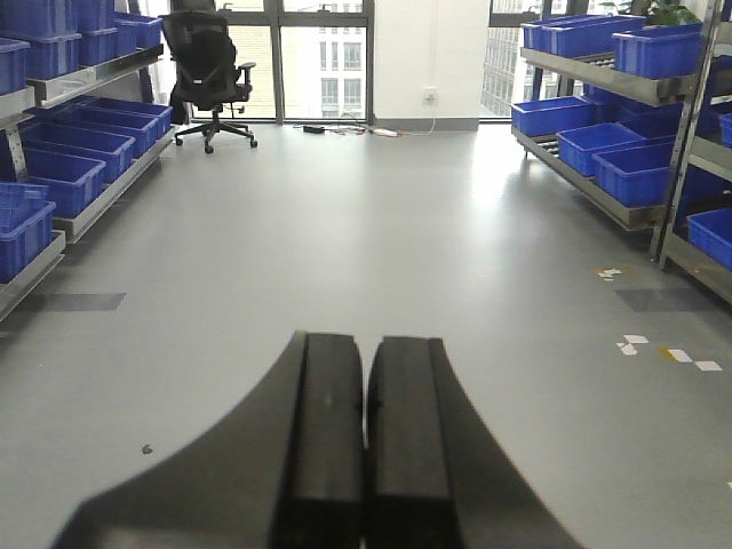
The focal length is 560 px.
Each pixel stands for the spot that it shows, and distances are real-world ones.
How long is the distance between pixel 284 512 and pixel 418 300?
6.725 feet

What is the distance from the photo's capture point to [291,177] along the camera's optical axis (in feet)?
11.63

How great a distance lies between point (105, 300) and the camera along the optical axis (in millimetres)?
2082

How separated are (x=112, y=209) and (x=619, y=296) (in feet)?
8.02

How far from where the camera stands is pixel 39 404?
155.2 centimetres

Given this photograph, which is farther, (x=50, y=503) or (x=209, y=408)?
(x=209, y=408)

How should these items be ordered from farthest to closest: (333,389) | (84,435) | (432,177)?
(432,177)
(84,435)
(333,389)

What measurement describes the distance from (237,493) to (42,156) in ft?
9.07

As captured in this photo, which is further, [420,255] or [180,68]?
[180,68]

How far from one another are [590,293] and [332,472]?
7.426 ft

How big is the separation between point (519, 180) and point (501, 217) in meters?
0.70

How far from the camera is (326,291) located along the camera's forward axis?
2.17 meters

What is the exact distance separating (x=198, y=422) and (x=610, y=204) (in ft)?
6.46

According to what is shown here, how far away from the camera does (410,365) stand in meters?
0.10

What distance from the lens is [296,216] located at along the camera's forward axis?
114.45 inches

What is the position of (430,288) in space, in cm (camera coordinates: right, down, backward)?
(28.6, 15.1, -218.0)

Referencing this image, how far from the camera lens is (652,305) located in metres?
2.08

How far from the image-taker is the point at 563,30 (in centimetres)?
306.2

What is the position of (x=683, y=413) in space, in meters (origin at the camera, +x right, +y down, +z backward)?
(0.877, 0.440, -1.543)

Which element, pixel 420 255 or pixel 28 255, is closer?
pixel 28 255

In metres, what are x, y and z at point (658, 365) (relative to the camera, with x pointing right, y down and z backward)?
(0.916, 0.352, -1.745)

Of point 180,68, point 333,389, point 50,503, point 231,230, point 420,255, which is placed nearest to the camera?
point 333,389

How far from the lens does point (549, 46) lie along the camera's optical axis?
3.29m
